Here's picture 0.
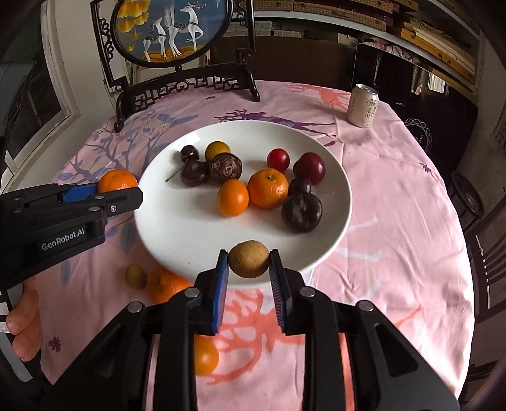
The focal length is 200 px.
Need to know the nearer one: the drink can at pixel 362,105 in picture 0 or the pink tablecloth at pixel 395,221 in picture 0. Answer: That's the pink tablecloth.
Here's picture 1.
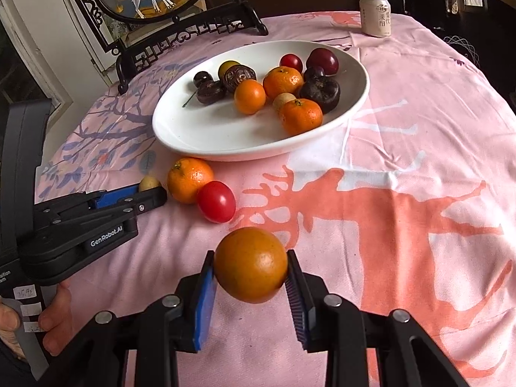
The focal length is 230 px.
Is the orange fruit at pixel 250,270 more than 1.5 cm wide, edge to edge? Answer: yes
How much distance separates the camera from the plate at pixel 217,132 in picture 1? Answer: About 24.3 cm.
